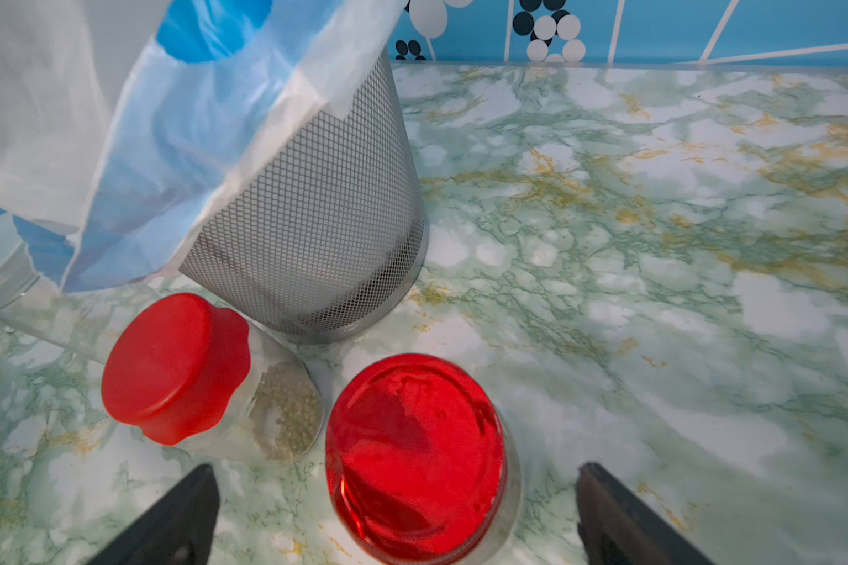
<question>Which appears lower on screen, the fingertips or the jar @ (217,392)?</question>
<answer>the fingertips</answer>
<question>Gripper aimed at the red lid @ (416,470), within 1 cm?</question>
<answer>no</answer>
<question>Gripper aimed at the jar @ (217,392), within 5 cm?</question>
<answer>no</answer>
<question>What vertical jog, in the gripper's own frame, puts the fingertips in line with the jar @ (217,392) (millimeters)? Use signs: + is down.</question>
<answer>45</answer>
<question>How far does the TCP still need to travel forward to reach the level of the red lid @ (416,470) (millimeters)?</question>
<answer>22</answer>
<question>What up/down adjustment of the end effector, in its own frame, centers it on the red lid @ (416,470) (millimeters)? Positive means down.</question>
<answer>24</answer>
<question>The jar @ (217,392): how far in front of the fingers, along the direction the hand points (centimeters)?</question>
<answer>7.8</answer>
